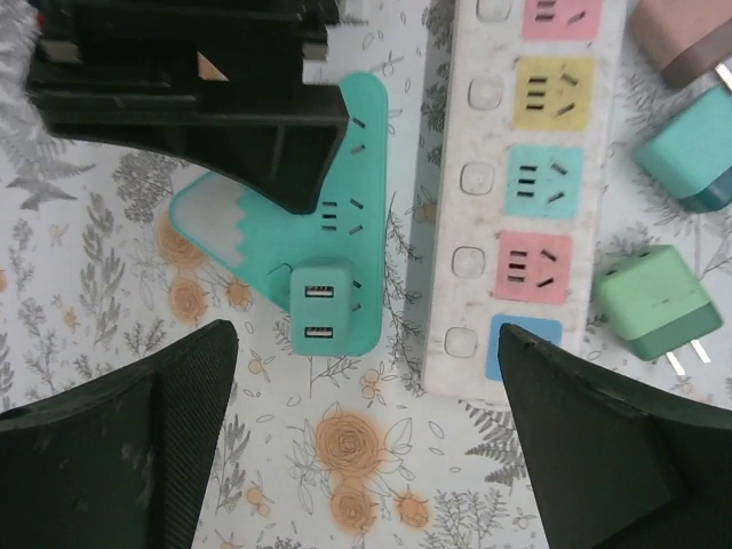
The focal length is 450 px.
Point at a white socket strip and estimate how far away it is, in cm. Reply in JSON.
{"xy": [532, 88], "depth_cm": 21.5}
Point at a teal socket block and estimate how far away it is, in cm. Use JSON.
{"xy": [544, 174], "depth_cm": 21.7}
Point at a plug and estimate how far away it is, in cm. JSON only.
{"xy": [657, 305], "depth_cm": 21.4}
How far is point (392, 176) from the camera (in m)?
0.263
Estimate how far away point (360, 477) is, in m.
0.283
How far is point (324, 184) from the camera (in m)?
0.234
